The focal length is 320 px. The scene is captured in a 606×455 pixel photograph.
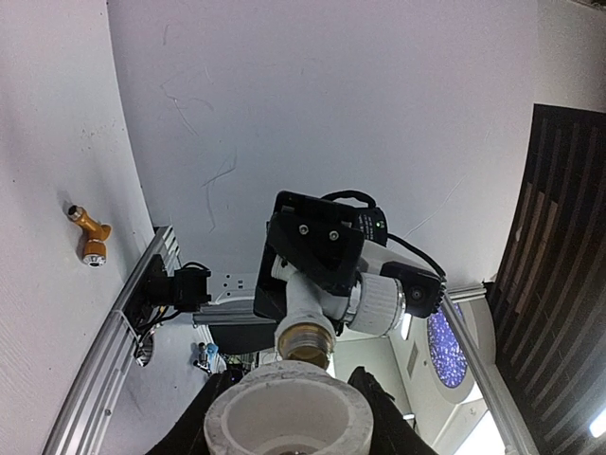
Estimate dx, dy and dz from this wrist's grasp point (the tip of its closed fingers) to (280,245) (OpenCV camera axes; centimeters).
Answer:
(-0.9, -3.7, 10.8)

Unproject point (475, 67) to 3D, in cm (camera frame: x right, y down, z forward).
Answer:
(40.4, -34.4, 58.7)

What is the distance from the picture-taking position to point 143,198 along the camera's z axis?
0.686m

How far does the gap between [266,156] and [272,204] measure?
0.379ft

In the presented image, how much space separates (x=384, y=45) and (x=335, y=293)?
1.955 feet

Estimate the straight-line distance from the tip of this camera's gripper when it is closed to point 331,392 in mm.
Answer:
24

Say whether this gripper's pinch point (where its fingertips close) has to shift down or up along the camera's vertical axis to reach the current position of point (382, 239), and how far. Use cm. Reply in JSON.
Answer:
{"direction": "up", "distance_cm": 3.5}

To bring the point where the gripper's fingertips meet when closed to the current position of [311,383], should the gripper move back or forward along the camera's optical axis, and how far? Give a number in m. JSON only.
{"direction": "back", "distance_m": 0.019}

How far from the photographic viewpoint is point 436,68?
1.949 ft

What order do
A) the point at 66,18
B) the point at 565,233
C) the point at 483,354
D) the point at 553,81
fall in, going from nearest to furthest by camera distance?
the point at 66,18, the point at 553,81, the point at 565,233, the point at 483,354

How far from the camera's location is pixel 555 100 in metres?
1.082

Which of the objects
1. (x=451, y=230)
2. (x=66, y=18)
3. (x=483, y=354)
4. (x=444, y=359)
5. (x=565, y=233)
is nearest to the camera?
(x=66, y=18)

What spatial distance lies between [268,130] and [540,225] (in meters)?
2.168

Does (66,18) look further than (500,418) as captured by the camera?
No

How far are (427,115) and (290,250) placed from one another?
0.597 metres

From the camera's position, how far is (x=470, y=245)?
0.817 metres

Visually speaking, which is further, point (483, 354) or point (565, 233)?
point (483, 354)

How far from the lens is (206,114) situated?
0.641m

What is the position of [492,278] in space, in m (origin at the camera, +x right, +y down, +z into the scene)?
(0.627, 0.178, 0.882)

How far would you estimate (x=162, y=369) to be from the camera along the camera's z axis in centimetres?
64.7

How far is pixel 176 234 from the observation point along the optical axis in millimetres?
782

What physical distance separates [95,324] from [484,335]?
9.813ft

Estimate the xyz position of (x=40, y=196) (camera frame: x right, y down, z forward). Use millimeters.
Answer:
(-351, -35, 348)

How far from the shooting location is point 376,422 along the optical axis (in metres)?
0.065

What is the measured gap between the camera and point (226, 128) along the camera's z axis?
25.88 inches

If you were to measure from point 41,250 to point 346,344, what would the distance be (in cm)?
586.6

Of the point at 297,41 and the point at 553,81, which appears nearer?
the point at 297,41
